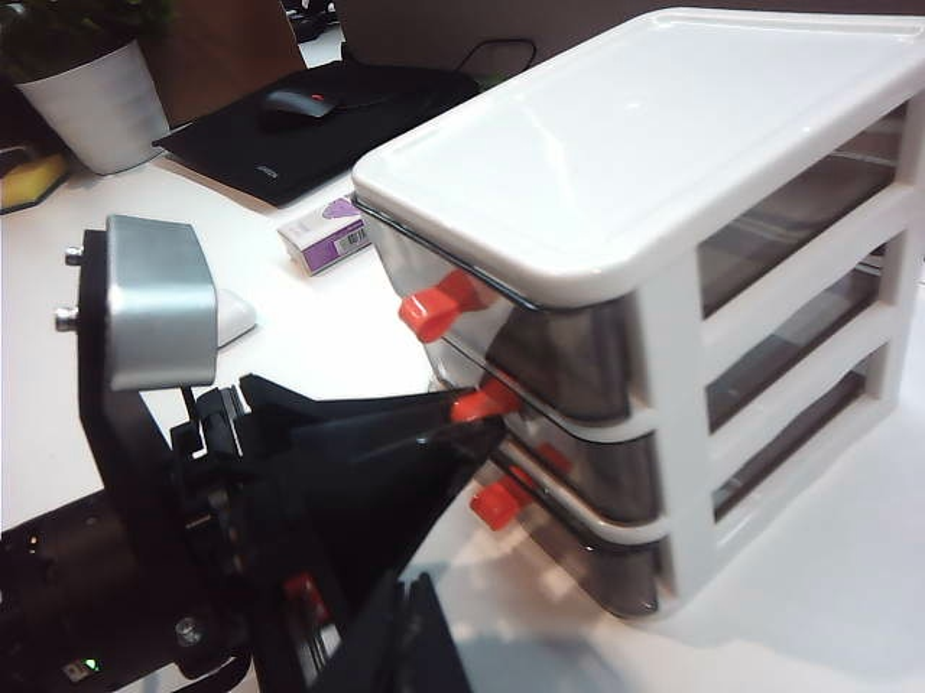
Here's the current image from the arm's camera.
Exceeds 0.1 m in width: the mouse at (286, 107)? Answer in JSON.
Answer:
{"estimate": false}
